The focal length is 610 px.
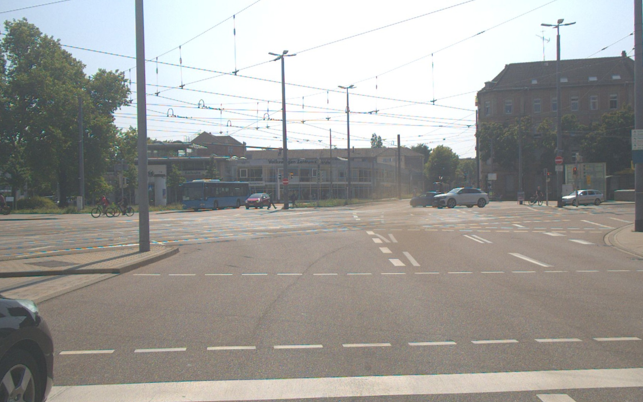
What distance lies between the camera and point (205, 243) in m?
18.9

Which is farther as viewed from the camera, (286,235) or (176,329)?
(286,235)

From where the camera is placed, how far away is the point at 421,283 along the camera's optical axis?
10.9 m

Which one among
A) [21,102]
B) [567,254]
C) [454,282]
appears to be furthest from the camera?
[21,102]

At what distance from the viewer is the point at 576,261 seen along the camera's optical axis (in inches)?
572

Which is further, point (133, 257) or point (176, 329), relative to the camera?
point (133, 257)

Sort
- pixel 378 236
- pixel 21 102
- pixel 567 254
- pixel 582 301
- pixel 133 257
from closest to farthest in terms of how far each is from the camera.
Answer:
1. pixel 582 301
2. pixel 133 257
3. pixel 567 254
4. pixel 378 236
5. pixel 21 102

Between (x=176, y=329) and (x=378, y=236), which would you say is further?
(x=378, y=236)

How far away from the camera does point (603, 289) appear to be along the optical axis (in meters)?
10.2

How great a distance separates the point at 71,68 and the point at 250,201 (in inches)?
1361

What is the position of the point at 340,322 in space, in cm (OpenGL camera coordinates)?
(23, -140, -744)

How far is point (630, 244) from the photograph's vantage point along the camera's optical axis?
1858 cm

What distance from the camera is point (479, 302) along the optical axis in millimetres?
8790

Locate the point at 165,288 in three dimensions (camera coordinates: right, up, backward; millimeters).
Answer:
(-2575, -1372, -10146)

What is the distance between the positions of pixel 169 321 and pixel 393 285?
14.6ft

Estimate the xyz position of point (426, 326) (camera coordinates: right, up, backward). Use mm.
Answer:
(1238, -1410, -7195)

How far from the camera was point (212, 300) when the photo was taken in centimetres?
907

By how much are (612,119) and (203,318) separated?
8080 cm

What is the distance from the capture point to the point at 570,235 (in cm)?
2222

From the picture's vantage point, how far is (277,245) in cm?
1840

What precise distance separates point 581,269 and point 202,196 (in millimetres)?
52113

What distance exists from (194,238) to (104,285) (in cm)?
1071

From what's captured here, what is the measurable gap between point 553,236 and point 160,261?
14.1 m
